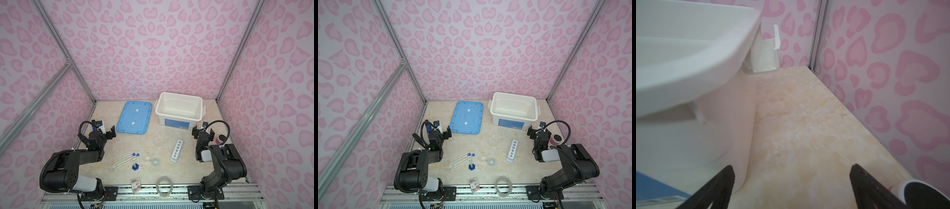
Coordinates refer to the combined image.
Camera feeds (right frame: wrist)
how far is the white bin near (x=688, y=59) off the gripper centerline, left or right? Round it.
4 centimetres left

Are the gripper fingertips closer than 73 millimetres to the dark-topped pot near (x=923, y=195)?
no

